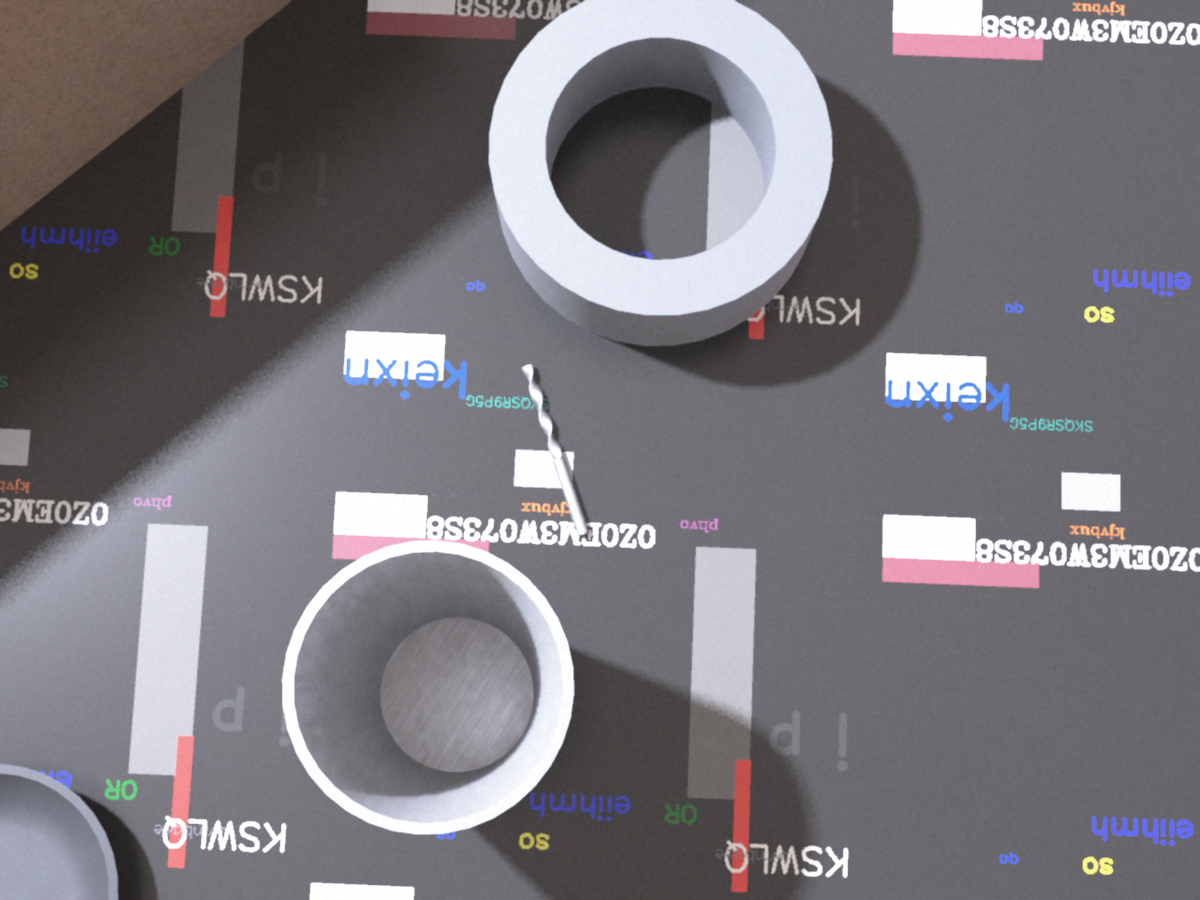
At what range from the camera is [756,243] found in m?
0.613

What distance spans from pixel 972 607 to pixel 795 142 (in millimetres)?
169

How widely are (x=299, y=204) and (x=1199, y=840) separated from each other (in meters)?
0.378

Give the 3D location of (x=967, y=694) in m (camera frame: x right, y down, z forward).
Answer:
(0.125, 0.083, 0.638)

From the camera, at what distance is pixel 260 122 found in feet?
2.197

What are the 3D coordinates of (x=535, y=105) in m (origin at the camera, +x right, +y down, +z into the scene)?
(-0.021, -0.114, 0.620)

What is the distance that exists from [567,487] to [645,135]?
0.130m

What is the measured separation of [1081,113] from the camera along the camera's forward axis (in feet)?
2.194

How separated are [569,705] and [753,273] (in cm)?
16.3

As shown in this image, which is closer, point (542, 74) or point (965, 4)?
point (542, 74)

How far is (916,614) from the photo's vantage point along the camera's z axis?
2.106 ft

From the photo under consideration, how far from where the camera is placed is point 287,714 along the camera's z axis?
532mm

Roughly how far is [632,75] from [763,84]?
0.056 metres

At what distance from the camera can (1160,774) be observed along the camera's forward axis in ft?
2.079

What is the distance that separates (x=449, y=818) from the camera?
532mm

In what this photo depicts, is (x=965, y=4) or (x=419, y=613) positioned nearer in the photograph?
(x=419, y=613)

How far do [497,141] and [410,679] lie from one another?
0.182 meters

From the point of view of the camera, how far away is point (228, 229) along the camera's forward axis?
66.4 cm

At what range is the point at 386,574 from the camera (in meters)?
0.555

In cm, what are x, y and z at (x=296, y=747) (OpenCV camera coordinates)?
(-8.6, 8.4, 53.0)
